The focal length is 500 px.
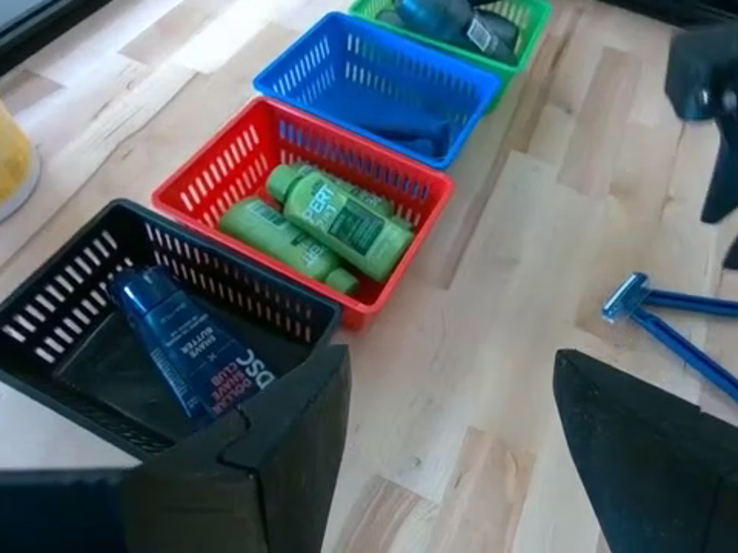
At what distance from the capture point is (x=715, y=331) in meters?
0.329

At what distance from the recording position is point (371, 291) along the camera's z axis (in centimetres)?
32.3

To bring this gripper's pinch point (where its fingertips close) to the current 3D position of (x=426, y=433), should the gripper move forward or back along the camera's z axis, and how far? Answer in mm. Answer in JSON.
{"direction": "forward", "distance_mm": 181}

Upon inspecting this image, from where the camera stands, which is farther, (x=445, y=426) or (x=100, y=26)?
(x=100, y=26)

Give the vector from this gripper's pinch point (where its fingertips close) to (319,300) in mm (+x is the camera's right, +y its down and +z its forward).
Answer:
(-45, -7, 163)

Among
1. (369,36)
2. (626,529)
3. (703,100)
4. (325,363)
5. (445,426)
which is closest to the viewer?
(626,529)

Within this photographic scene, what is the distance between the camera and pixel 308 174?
32.1cm

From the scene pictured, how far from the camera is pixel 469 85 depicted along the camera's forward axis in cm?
38.6

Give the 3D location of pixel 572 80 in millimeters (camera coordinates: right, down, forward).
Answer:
(198, -190, 467)

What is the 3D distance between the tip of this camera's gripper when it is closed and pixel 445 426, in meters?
0.198

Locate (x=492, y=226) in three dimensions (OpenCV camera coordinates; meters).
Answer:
(0.094, -0.038, 0.371)

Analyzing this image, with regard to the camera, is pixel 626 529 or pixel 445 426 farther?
pixel 445 426

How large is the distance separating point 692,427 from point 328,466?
5.8 cm

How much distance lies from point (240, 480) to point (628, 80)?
0.543m

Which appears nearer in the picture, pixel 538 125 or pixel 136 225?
pixel 136 225

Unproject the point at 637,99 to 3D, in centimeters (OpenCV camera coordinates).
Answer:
(25.8, -17.1, 45.8)

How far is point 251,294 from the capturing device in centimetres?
30.1

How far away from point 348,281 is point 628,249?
21.8 cm

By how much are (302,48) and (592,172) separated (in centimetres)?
25.5

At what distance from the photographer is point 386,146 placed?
1.086 feet

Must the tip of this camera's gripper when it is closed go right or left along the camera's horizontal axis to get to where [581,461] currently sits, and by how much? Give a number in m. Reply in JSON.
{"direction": "right", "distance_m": 0.021}

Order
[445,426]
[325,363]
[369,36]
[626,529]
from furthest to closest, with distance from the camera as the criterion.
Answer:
[369,36]
[445,426]
[325,363]
[626,529]

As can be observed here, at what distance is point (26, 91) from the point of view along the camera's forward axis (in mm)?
423

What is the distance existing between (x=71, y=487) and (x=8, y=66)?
0.521 m

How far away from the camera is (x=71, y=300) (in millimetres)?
293

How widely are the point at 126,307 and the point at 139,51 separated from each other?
0.959 feet

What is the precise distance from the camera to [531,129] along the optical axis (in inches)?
16.89
